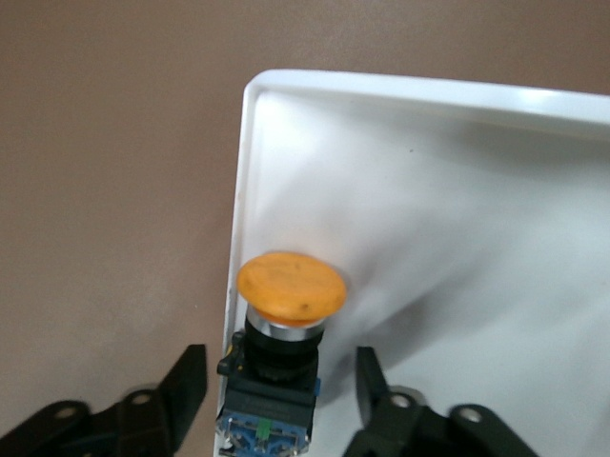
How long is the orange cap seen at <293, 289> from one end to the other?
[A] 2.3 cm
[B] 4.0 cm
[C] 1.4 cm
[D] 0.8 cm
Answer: B
